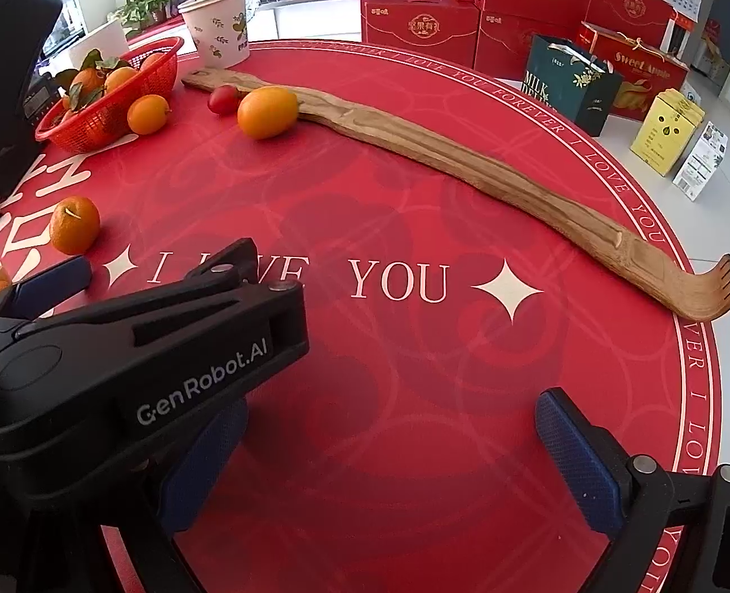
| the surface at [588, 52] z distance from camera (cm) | 74.4 |
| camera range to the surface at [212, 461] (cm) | 8.2 |
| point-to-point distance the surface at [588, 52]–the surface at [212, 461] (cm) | 131.1 |
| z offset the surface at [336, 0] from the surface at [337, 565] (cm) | 93.3 |
